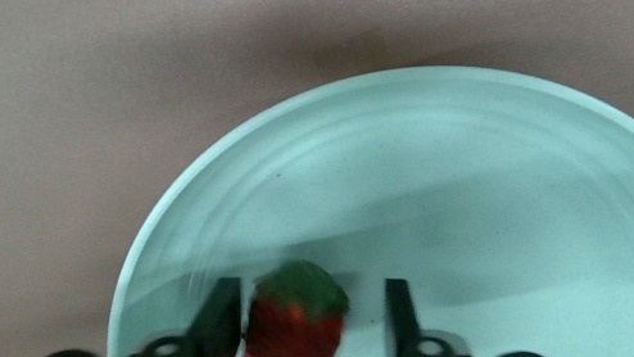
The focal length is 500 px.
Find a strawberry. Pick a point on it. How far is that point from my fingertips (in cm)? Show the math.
Where the fingertips would meet: at (311, 305), depth: about 16.4 cm
Strawberry: at (295, 325), depth: about 13.8 cm
Forward = object depth - fingertip depth = 13.8 - 16.4 = -2.6 cm
Right of the fingertips: about -0.3 cm
Down from the fingertips: about -0.4 cm
Distance = sqrt(forward^2 + right^2 + down^2) = sqrt((-2.6)^2 + (-0.3)^2 + (-0.4)^2) = 2.6 cm
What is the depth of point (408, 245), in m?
0.162
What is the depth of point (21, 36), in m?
0.154
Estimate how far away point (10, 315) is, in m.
0.176
